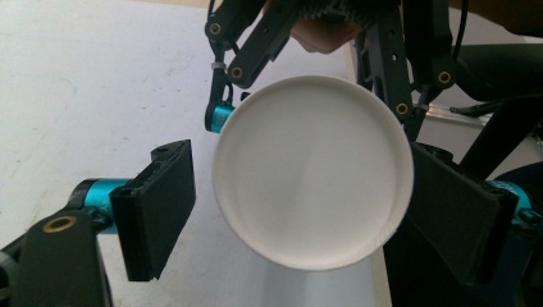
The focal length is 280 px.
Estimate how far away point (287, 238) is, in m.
0.083
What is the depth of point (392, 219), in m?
0.080
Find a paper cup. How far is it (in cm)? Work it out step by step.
Location: (314, 164)
Endpoints: (214, 172), (413, 172)
Span in pixels = 413 − 214 = 199 px
True span ≈ 5.8 cm
Depth = focal length × true span / span in pixels = 280 × 5.8 / 199 = 8.2 cm
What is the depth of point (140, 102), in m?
0.294
